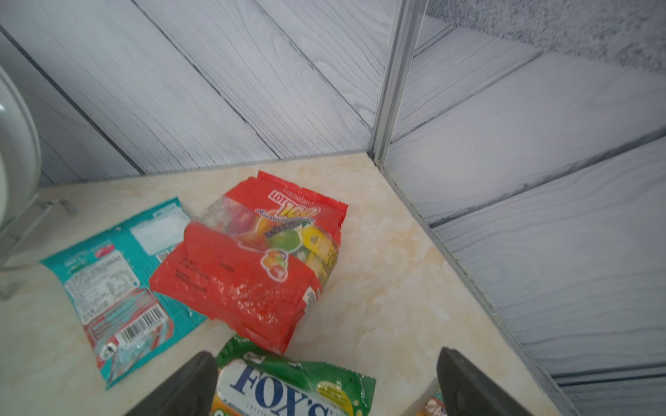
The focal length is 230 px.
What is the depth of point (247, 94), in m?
0.344
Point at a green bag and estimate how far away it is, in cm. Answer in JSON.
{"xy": [267, 384], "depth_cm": 18.1}
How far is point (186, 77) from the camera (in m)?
0.311
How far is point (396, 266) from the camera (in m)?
0.284
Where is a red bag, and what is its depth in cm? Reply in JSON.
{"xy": [248, 267], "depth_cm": 19.4}
